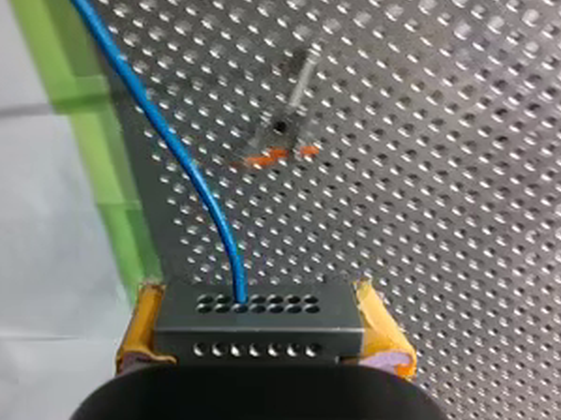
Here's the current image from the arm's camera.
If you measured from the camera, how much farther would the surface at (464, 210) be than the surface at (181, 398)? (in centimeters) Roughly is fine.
35 cm
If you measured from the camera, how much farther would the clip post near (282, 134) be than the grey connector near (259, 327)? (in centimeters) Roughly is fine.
31 cm
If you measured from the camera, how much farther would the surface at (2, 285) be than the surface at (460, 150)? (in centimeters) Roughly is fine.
16 cm
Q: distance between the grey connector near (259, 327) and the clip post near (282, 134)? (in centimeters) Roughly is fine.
32 cm
